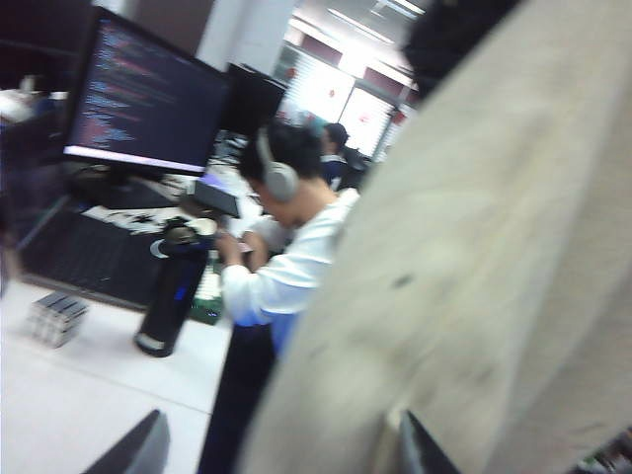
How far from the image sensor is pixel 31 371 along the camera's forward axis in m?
0.641

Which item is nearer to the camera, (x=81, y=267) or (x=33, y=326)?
(x=33, y=326)

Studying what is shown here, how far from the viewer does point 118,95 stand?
1.188 m

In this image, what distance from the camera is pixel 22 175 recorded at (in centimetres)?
82.4

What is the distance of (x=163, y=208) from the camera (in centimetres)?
146.9

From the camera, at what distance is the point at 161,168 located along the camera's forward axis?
1472 millimetres

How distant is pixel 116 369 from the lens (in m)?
0.721

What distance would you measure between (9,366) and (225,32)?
3965 mm

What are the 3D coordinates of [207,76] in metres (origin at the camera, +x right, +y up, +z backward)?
(-0.390, 0.541, -1.504)

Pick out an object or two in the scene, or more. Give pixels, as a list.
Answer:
- canvas bag (474, 247)

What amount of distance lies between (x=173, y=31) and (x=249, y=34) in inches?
26.62

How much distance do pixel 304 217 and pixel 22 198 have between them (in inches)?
24.80

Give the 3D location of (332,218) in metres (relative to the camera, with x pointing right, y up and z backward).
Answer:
(0.019, 0.047, -1.086)

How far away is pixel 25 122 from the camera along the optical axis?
0.851 metres

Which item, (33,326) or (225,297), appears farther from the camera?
(225,297)

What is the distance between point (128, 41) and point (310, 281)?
0.771 meters

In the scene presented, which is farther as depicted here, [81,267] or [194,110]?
[194,110]

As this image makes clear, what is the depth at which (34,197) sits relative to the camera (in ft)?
2.894
